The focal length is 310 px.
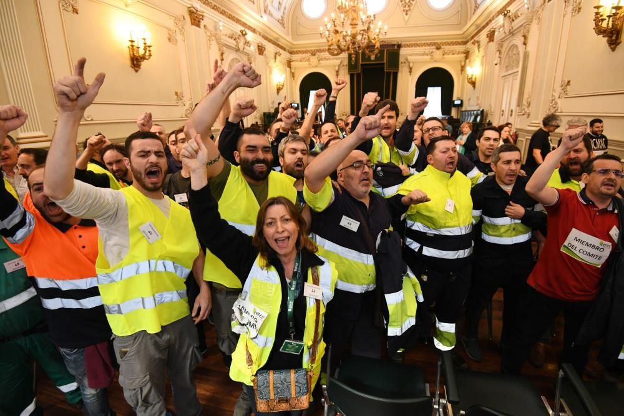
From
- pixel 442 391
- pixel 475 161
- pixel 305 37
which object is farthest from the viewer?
pixel 305 37

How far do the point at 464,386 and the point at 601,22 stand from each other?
601 cm

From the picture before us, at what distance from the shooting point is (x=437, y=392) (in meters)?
1.63

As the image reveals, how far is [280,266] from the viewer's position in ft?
5.00

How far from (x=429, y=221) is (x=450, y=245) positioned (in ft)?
0.69

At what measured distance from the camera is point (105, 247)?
56.1 inches

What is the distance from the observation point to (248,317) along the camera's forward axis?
1.50 m

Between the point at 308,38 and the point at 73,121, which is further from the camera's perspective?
the point at 308,38

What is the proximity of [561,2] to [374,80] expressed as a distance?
8582 millimetres

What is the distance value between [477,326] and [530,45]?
24.9ft

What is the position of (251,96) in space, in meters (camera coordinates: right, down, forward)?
(-2.08, -3.86, 10.57)

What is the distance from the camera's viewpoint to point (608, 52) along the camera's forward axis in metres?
4.71

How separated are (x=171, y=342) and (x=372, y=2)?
1520cm

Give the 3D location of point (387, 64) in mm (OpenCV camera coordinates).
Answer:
(3286, -6220, 13266)

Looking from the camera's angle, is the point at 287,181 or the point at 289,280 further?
the point at 287,181

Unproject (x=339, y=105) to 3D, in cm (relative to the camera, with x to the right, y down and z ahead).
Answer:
(133, -493, 1466)

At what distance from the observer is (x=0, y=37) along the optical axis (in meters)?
3.57

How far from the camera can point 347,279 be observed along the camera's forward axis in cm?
180

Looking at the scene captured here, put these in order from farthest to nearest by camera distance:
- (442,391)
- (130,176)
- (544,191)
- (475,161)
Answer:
(475,161)
(130,176)
(442,391)
(544,191)

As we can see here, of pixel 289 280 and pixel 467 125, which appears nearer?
pixel 289 280

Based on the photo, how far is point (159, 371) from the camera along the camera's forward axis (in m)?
1.56

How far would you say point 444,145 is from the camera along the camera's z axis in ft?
7.00

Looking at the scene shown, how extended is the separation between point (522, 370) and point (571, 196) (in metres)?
1.41
